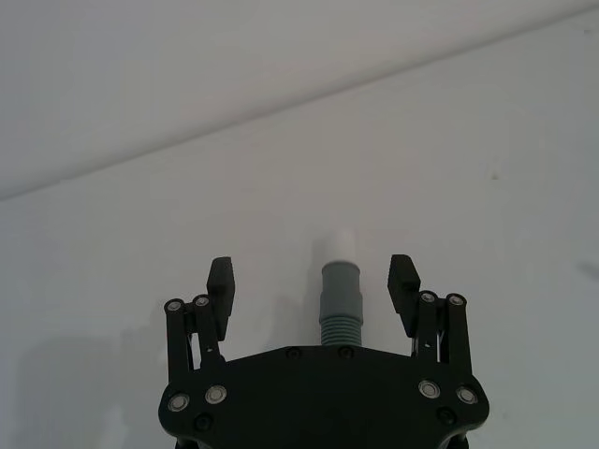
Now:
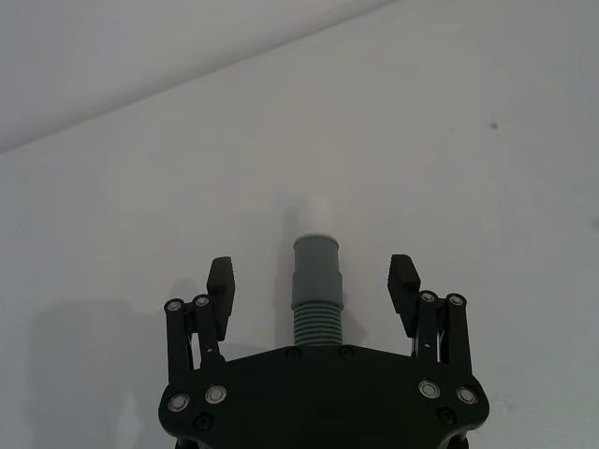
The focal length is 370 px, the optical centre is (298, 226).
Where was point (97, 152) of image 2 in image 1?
[156, 187]
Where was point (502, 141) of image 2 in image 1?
[499, 200]
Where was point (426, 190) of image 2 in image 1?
[433, 237]
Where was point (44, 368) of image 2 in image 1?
[105, 365]
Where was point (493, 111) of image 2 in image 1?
[493, 174]
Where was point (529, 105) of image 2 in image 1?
[523, 171]
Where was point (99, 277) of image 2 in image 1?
[154, 292]
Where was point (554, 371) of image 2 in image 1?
[542, 399]
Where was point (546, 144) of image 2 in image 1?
[537, 205]
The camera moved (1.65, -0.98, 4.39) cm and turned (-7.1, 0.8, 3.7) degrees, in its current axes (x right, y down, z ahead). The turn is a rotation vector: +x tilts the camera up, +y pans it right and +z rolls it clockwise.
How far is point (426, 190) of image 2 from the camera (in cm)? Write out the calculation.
Match in image 1: (433, 237)
Lens distortion: small
Without the rotation = (433, 237) rotated by (7.1, -0.8, -3.7) degrees = (427, 183)
Disparity in y = 183 - 190 = -7 px, too small to triangulate
Depth ≈ 26.2 cm
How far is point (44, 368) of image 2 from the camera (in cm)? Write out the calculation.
Match in image 1: (105, 365)
Lens distortion: small
Without the rotation = (105, 365) rotated by (7.1, -0.8, -3.7) degrees = (114, 327)
Disparity in x = 114 - 44 = 70 px
Pixels from centre = 114 - 298 = -184 px
Depth = (focal length · move right - pixels from centre · move ahead) / disparity = (370 · 1.65 - (-184) · 4.39) / 70 = (610.5 - (-807.76)) / 70 = 1418.26 / 70 = 20.3 cm
